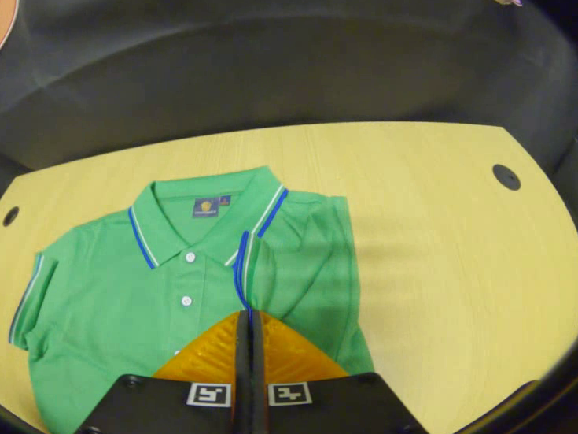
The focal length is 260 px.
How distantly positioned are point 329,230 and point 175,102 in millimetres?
284

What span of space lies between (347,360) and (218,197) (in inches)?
8.63

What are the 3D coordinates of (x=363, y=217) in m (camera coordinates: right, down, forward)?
(0.075, 0.001, 0.245)

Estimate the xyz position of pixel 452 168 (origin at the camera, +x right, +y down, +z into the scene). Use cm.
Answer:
(22.6, -6.8, 28.5)

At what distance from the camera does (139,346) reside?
159 mm

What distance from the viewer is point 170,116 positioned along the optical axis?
0.315 m

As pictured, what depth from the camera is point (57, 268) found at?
0.202m

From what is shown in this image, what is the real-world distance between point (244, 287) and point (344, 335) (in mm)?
89

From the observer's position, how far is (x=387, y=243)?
22.3cm

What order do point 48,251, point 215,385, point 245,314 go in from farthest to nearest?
point 48,251
point 245,314
point 215,385

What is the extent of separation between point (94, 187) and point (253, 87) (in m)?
0.289

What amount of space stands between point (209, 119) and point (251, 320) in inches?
12.62

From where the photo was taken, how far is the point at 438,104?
1.076 ft

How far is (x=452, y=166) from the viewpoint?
0.945 ft

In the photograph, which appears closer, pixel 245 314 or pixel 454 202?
pixel 245 314

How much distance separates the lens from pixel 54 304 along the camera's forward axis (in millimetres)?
172

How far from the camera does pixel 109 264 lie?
0.692 ft

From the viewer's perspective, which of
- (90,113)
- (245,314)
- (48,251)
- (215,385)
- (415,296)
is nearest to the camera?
(215,385)

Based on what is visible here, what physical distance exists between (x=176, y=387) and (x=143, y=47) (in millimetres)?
369

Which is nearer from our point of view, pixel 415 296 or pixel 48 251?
pixel 415 296

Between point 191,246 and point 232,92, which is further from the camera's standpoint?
point 232,92

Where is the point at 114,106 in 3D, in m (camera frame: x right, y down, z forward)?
(-0.255, -0.188, 0.276)

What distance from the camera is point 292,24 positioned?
0.705 feet
